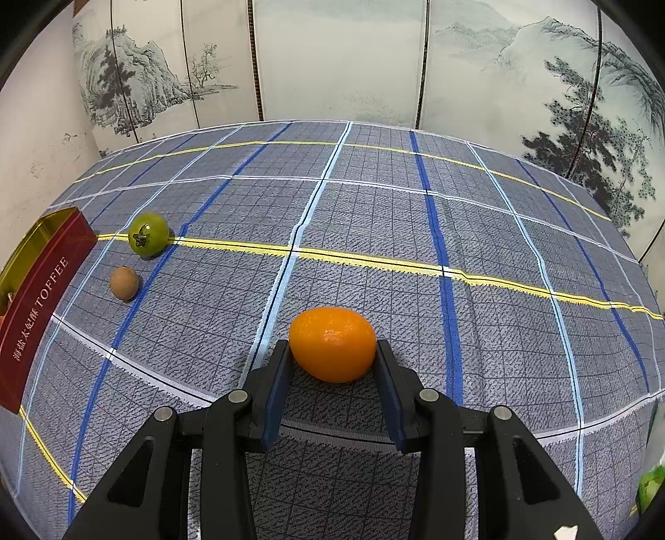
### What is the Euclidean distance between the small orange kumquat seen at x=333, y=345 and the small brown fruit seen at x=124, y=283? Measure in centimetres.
15.4

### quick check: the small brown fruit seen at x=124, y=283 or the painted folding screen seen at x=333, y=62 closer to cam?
small brown fruit

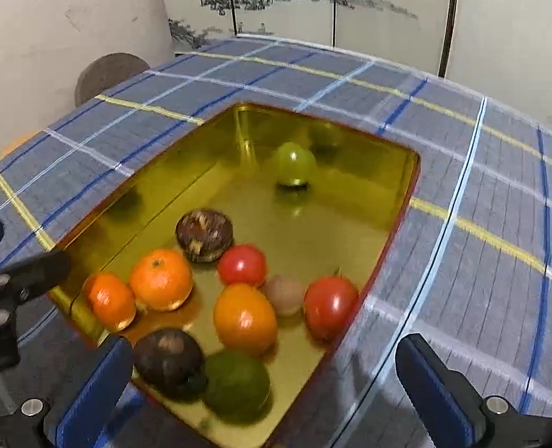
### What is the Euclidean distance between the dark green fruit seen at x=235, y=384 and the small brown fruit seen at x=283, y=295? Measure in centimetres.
6.1

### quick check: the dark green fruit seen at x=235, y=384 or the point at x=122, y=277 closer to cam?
dark green fruit seen at x=235, y=384

